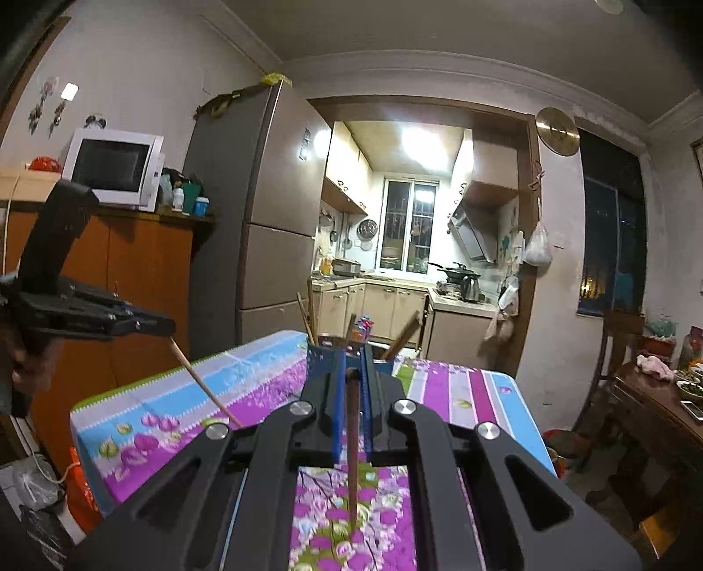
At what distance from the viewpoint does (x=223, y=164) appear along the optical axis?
1049mm

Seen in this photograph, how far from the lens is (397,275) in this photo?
3706 millimetres

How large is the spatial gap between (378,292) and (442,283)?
1.022 metres

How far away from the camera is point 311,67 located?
154.4cm

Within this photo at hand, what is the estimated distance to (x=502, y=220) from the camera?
204.8 centimetres

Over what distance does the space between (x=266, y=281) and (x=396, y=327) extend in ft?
7.898

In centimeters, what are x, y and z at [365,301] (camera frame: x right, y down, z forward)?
(15.3, 13.6, 338.9)

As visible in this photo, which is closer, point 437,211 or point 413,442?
point 413,442

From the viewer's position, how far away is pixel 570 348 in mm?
1283

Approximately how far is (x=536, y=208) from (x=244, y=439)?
1.753m

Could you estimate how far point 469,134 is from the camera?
175.0 cm

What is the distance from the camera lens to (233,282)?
1.044 meters

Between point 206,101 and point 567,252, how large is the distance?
237.8 cm

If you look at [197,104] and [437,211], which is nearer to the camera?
[197,104]

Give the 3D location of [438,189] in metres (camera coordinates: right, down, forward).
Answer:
(1.217, -1.453, 3.533)

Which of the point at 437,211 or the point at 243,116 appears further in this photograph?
the point at 437,211

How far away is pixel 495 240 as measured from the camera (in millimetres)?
2201
